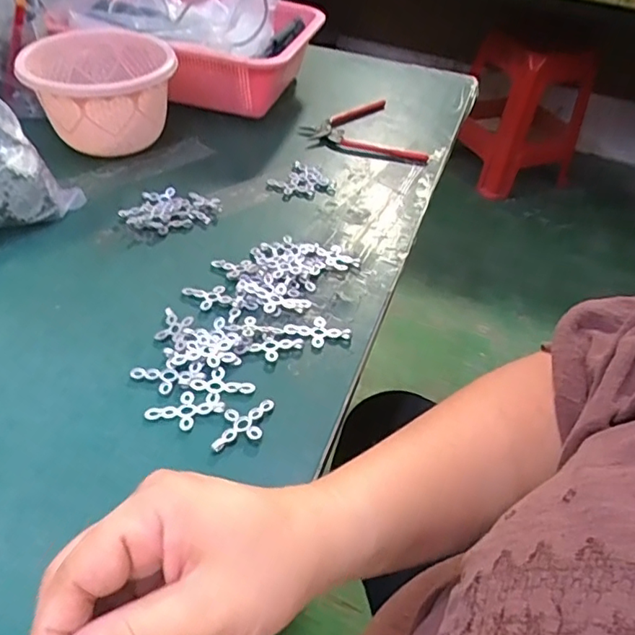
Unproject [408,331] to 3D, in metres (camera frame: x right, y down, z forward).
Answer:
(0.232, 0.036, 1.423)

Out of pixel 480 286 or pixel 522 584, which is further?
pixel 480 286

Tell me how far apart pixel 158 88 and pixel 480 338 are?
1.122 meters

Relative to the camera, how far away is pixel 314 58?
0.757m

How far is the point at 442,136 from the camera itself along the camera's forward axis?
66.1cm

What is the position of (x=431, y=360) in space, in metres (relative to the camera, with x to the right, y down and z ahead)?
(0.283, 0.106, 1.376)

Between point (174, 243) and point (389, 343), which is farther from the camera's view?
point (389, 343)

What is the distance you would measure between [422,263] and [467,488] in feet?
4.536

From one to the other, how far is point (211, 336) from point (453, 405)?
0.594 ft

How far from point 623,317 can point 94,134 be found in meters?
0.485

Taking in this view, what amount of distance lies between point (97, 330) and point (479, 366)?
1.137 metres

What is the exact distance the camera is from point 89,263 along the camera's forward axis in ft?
1.498

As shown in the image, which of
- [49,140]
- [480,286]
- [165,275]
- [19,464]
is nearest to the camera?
[19,464]

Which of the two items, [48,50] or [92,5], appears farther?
[92,5]

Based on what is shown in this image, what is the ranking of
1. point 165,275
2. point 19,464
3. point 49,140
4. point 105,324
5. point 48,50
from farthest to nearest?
1. point 49,140
2. point 48,50
3. point 165,275
4. point 105,324
5. point 19,464

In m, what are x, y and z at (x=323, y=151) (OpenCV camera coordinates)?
(0.007, -0.183, 0.614)

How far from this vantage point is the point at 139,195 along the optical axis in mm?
525

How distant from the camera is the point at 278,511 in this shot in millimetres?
213

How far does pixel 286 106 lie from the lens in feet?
2.214

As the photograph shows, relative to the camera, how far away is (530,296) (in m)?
1.594

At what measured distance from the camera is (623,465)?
0.203 meters

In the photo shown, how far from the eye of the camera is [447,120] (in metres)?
0.696

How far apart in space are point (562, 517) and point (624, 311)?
17.5cm
